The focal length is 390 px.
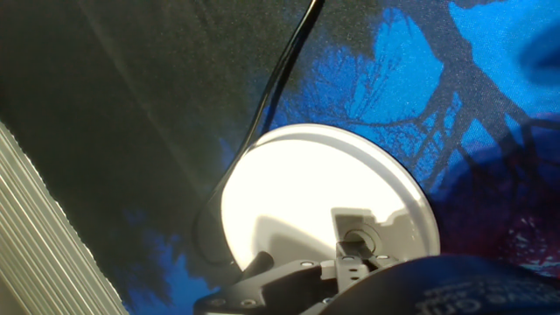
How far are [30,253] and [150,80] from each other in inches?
15.55

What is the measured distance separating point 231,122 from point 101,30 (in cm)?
12.6

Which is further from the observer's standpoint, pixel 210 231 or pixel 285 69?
pixel 210 231

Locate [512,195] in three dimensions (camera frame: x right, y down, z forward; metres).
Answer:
(0.112, 0.018, 0.196)

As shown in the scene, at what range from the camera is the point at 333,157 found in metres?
0.214

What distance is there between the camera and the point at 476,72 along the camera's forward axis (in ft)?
0.602

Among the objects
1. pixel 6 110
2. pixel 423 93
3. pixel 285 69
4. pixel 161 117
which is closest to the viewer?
pixel 423 93

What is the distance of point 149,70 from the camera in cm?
28.8

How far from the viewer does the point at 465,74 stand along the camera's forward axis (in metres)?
0.186

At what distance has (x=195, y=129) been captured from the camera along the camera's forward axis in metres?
0.288

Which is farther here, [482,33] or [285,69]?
[285,69]

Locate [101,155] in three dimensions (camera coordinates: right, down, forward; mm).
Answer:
(-166, -3, 359)

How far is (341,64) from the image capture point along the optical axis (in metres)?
0.214

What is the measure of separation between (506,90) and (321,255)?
13.0 cm

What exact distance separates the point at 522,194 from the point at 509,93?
2.00 inches

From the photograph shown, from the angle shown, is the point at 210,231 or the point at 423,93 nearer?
the point at 423,93

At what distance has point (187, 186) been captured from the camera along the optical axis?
1.042 feet

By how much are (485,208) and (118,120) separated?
0.277 m

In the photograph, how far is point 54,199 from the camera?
44.1cm

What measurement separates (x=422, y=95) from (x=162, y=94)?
185mm

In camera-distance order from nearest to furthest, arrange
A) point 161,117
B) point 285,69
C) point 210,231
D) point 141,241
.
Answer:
point 285,69, point 161,117, point 210,231, point 141,241

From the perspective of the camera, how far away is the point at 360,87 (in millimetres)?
214

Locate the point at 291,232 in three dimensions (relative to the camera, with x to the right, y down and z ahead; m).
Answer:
(0.004, 0.045, 0.241)
